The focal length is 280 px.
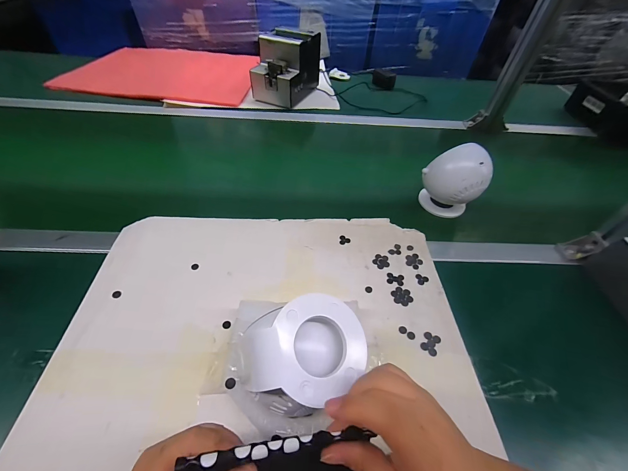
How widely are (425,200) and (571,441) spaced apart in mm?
389

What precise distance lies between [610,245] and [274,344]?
1.720 feet

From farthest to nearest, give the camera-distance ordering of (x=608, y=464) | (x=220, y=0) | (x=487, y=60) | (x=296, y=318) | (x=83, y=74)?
(x=487, y=60), (x=220, y=0), (x=83, y=74), (x=608, y=464), (x=296, y=318)

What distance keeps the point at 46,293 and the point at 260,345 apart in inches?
16.38

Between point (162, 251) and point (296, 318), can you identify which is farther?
point (162, 251)

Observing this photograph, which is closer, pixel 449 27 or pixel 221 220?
pixel 221 220

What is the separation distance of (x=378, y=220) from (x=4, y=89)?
1313mm

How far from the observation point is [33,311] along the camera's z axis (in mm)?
396

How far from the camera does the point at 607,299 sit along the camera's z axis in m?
0.403

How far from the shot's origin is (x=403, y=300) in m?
0.388

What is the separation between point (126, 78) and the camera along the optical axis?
829 millimetres

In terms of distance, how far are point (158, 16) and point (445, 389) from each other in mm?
1308

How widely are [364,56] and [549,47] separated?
72.4 centimetres

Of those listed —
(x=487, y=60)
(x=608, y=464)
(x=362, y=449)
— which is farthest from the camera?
(x=487, y=60)

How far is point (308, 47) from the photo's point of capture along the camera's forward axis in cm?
72.9

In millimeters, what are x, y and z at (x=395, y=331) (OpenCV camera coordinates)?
(107, 126, 359)

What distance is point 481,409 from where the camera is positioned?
0.306 meters

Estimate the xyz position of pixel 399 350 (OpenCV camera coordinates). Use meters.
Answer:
(0.106, 0.143, 0.343)

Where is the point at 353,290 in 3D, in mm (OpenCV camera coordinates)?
(57, 79, 393)

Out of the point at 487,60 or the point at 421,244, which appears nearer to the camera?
the point at 421,244

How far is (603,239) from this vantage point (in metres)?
0.437

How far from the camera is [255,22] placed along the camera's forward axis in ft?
3.158

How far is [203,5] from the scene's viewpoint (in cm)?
91.0
